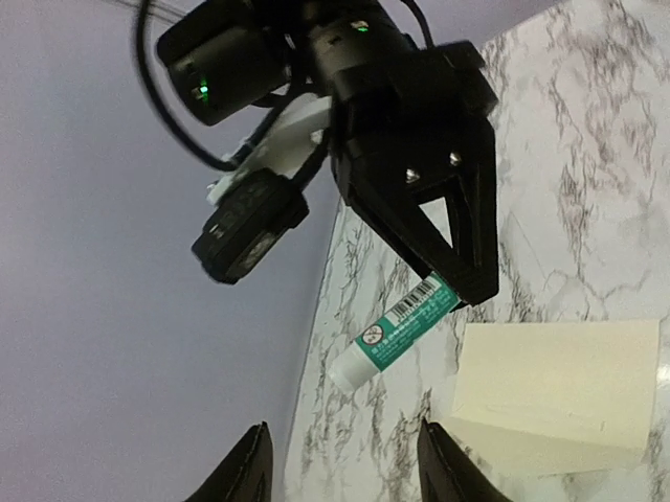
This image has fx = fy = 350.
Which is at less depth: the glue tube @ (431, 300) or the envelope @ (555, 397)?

the glue tube

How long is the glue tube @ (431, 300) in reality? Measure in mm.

roughly 66 millimeters

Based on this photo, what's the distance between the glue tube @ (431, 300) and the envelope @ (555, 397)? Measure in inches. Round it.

roughly 9 inches

